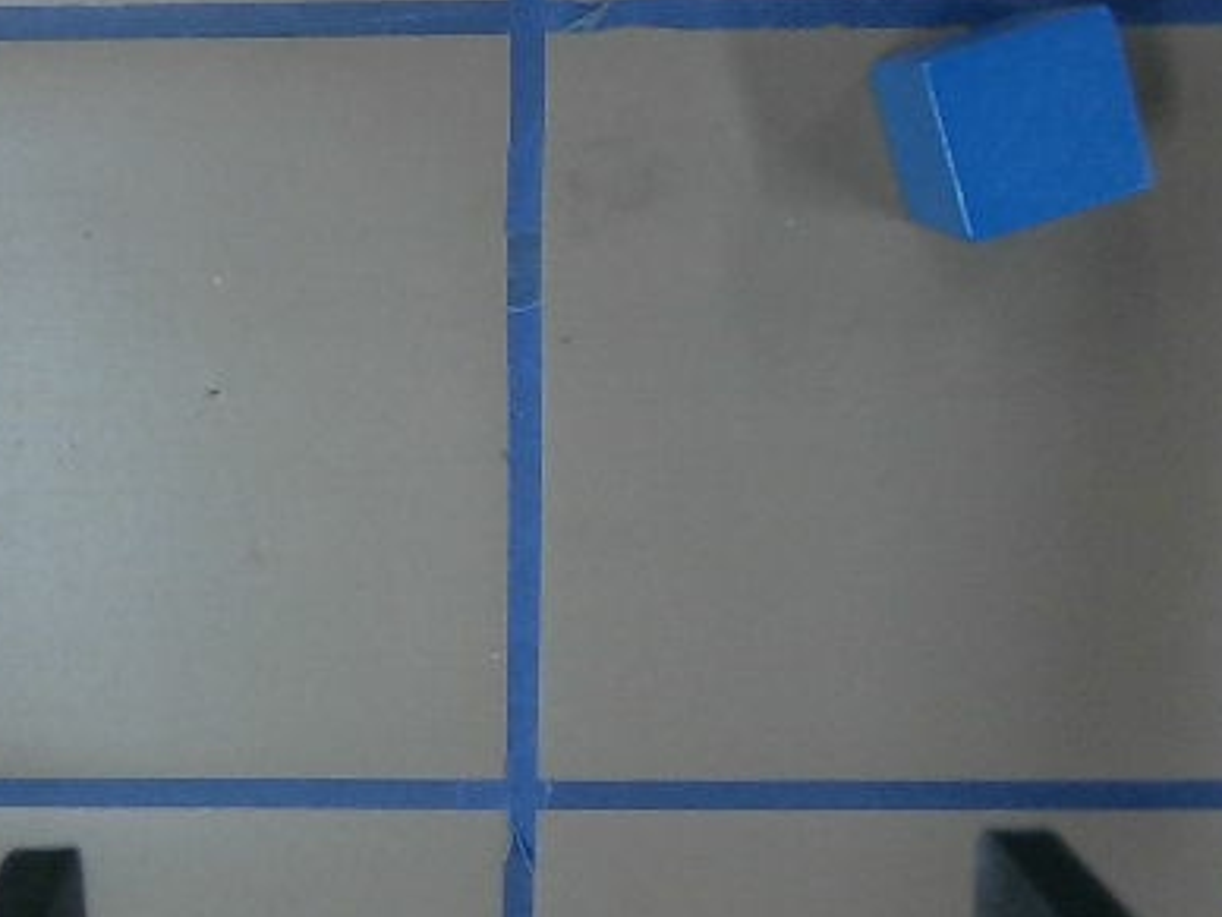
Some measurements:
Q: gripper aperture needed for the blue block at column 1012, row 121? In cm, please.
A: approximately 6.3cm
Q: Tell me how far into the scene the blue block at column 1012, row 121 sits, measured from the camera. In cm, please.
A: approximately 37.1cm
